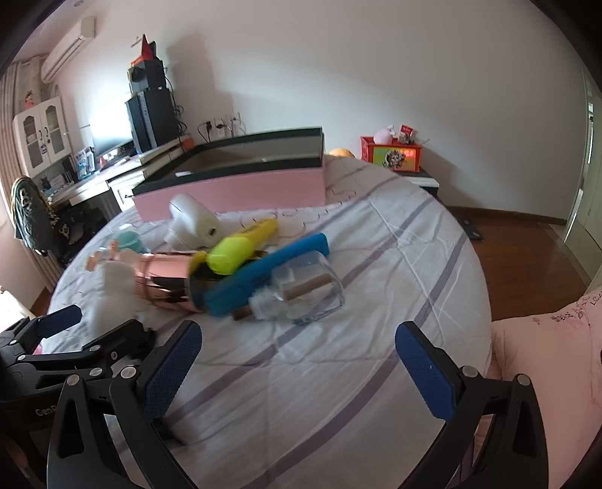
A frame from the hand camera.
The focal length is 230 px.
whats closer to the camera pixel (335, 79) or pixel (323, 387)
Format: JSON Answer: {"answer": "pixel (323, 387)"}
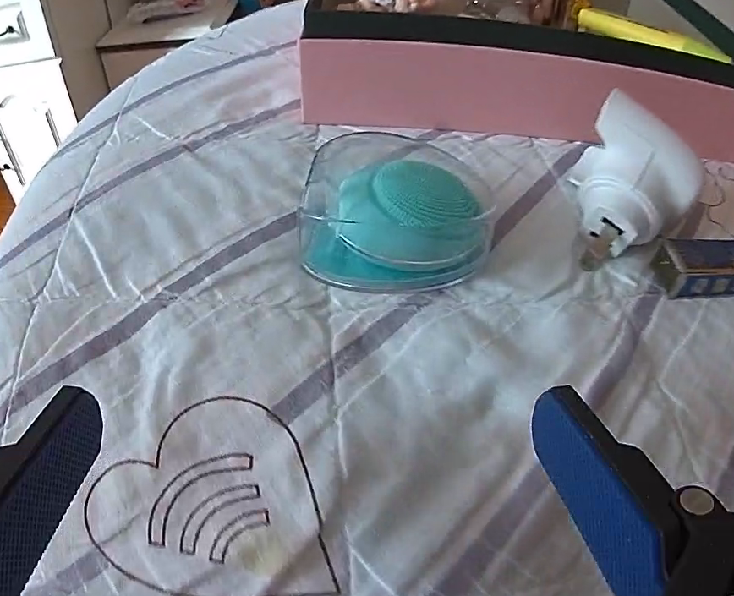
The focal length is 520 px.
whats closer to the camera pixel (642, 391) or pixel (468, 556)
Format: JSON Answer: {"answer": "pixel (468, 556)"}
